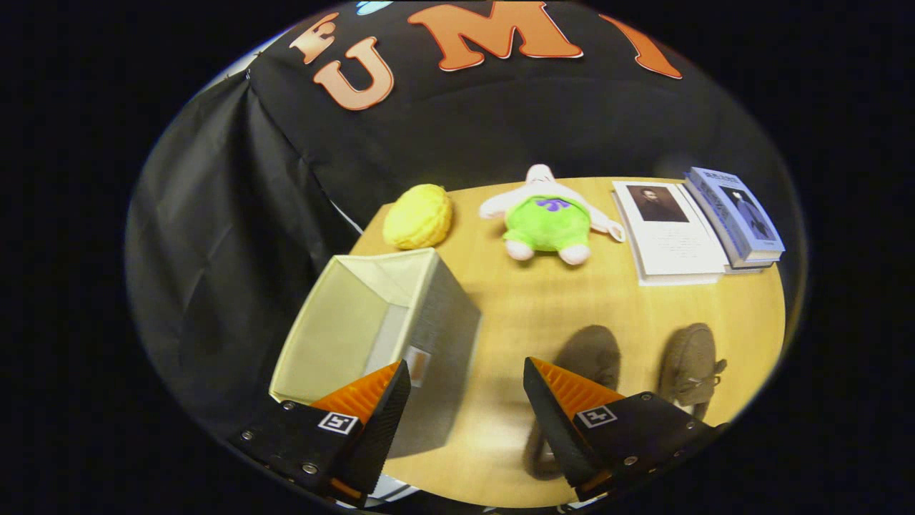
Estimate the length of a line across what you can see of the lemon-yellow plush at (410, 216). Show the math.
Physical size ≈ 13.3 cm
Endpoints: (386, 216), (451, 216)
Size in pixels = 451 - 386 = 65 px
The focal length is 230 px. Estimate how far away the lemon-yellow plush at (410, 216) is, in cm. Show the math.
Distance from the camera = focal length * physical size / size in pixels = 230 * 13.3 / 65 = 47.1 cm
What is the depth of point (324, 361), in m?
0.267
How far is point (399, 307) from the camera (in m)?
0.400
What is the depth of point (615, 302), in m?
0.293
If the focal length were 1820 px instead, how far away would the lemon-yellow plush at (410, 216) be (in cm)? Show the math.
Distance from the camera = focal length * physical size / size in pixels = 1820 * 13.3 / 65 = 372.4 cm
